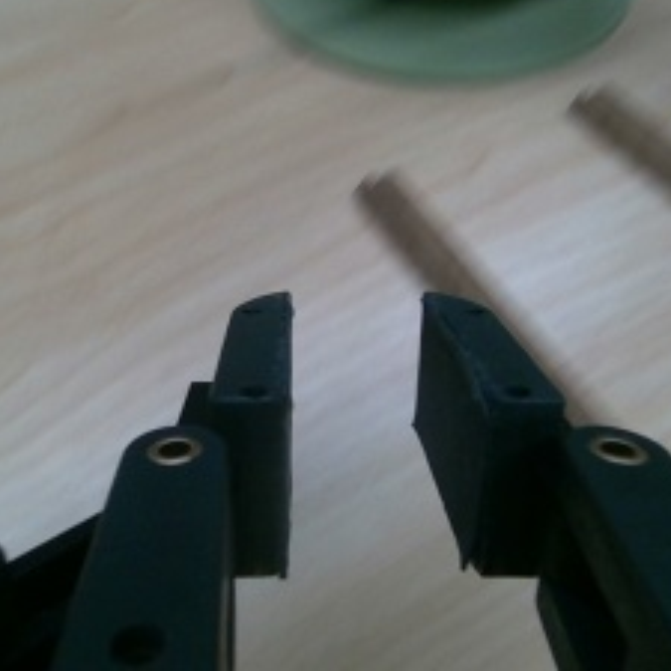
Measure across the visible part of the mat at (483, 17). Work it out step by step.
True span: about 13.8 cm
Edges: (272, 17), (621, 17)
Span in pixels = 621 - 272 = 349 px
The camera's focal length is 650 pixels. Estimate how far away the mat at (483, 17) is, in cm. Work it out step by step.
Depth = focal length * true span / span in pixels = 650 * 13.8 / 349 = 25.7 cm
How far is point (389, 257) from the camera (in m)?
0.20
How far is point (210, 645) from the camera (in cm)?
4.7
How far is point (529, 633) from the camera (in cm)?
13.9
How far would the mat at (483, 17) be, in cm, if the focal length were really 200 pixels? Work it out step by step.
Depth = focal length * true span / span in pixels = 200 * 13.8 / 349 = 7.9 cm
